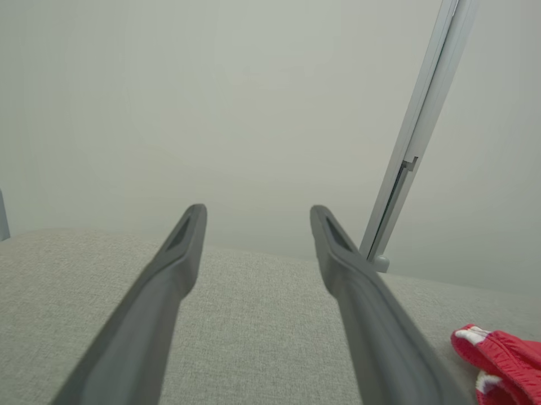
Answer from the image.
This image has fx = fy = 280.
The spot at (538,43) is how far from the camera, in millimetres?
518 millimetres

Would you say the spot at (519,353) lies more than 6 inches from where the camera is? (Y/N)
Y

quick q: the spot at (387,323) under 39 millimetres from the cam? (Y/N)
N

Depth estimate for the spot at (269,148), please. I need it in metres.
0.625 metres

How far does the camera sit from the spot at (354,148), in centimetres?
61.9 centimetres

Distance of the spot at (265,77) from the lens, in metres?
0.570 metres

